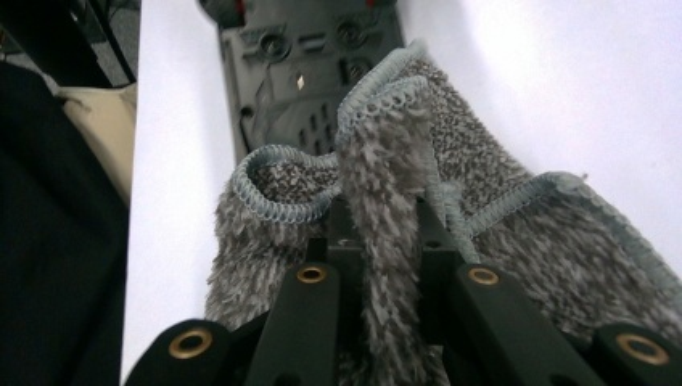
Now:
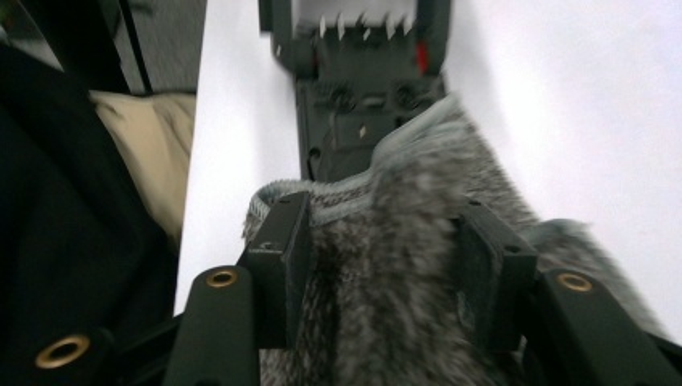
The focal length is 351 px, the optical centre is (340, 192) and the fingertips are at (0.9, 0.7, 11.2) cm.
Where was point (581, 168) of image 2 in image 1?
[576, 99]
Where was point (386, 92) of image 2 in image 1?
[326, 31]
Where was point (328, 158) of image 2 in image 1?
[263, 116]
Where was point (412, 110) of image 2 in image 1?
[358, 48]
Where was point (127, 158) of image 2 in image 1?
[97, 148]
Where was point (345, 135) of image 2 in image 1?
[280, 88]
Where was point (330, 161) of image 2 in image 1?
[265, 120]
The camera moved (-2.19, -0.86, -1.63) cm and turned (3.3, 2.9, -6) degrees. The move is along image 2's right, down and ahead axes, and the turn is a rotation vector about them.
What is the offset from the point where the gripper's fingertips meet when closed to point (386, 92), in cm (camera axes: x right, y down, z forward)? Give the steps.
In image 1: (326, 31)
Lens distortion: small
With the camera's turn undone = (326, 31) rotated by (-3.3, -2.9, 6) degrees = (324, 53)
Parallax in x = 324 - 386 = -62 px
Pixels from centre = 324 - 340 = -16 px
Depth = (focal length * move right - pixels from centre * move ahead) / parallax = (351 * (-2.19) - (-16) * (-1.63)) / (-62) = (-768.69 - 26.08) / (-62) = -794.77 / (-62) = 12.8 cm
Right of the camera = (x - centre x) * depth / focal length = (386 - 340) * 12.8 / 351 = 1.7 cm
Down from the camera = (y - centre y) * depth / focal length = (92 - 192) * 12.8 / 351 = -3.6 cm
From the fingertips = (right, down, depth) - fingertips = (1.7, -3.6, 12.8) - (0.9, 0.7, 11.2) = (0.8, -4.3, 1.6) cm
If I closed now, would that point be between the fingertips? no
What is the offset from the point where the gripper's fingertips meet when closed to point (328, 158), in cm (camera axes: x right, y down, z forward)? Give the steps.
In image 1: (263, 116)
Lens distortion: small
With the camera's turn undone = (263, 116) rotated by (-3.3, -2.9, 6) degrees = (253, 128)
Parallax in x = 253 - 328 = -75 px
Pixels from centre = 253 - 340 = -87 px
Depth = (focal length * move right - pixels from centre * move ahead) / parallax = (351 * (-2.19) - (-87) * (-1.63)) / (-75) = (-768.69 - 141.81) / (-75) = -910.5 / (-75) = 12.1 cm
Right of the camera = (x - centre x) * depth / focal length = (328 - 340) * 12.1 / 351 = -0.4 cm
Down from the camera = (y - centre y) * depth / focal length = (158 - 192) * 12.1 / 351 = -1.2 cm
From the fingertips = (right, down, depth) - fingertips = (-0.4, -1.2, 12.1) - (0.9, 0.7, 11.2) = (-1.3, -1.9, 0.9) cm
If I closed now, would that point be between the fingertips? maybe
